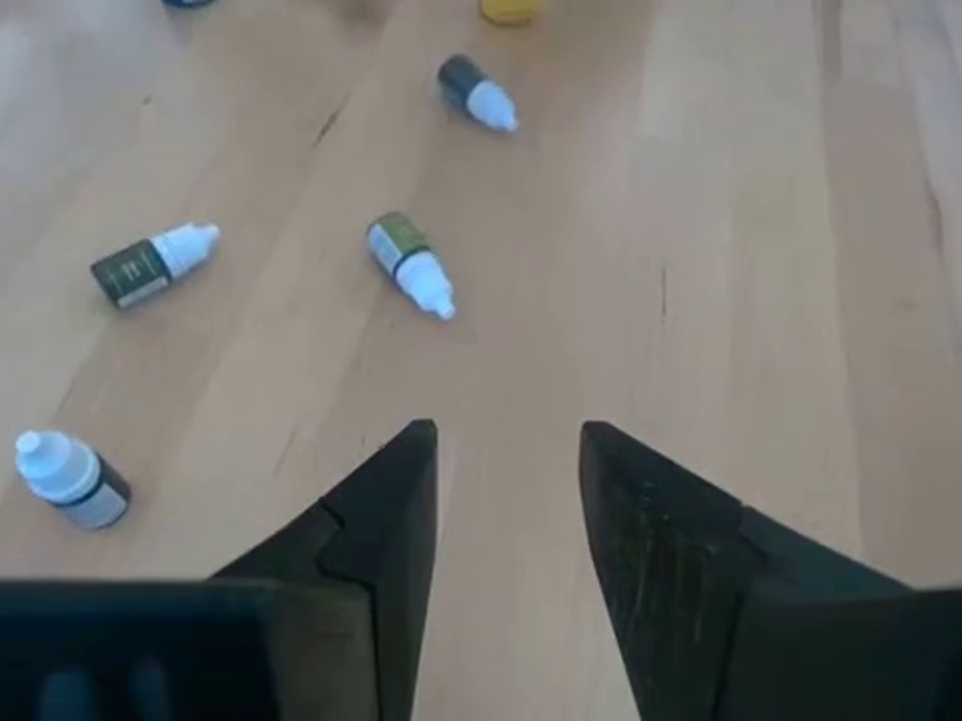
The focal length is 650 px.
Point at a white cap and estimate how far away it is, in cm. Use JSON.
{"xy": [492, 107], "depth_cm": 29.7}
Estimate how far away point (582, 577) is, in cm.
20.4
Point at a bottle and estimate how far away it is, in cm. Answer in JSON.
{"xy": [139, 269], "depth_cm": 23.8}
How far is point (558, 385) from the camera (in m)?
0.239
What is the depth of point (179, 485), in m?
0.212
